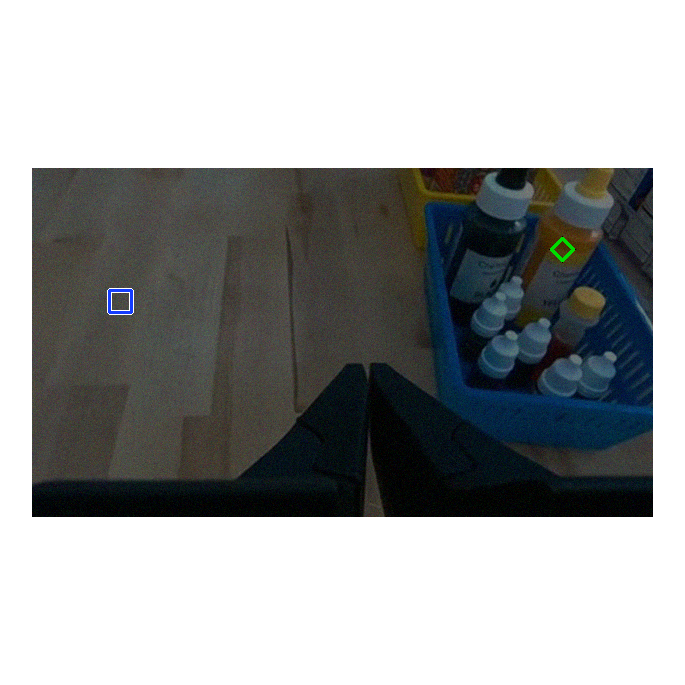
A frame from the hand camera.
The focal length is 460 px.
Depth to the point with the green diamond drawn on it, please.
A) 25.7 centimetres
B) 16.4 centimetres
A
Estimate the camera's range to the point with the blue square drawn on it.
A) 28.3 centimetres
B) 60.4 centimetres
A
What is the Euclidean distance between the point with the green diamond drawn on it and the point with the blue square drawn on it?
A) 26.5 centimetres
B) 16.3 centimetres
A
